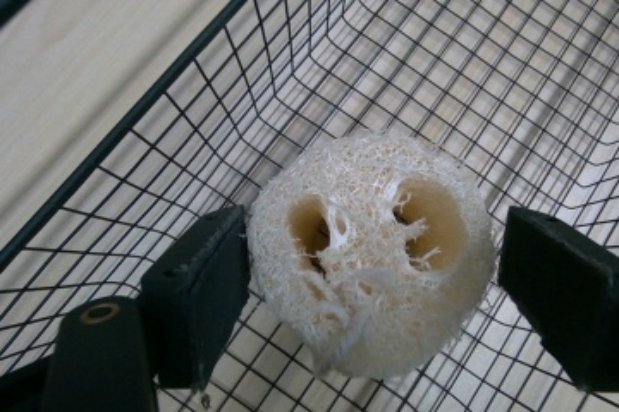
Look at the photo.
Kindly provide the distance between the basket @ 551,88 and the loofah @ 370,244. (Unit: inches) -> 6.4 in
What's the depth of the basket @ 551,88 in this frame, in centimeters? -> 19.4 cm
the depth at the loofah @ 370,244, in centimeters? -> 9.1 cm
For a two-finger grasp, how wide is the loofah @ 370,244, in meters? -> 0.059 m
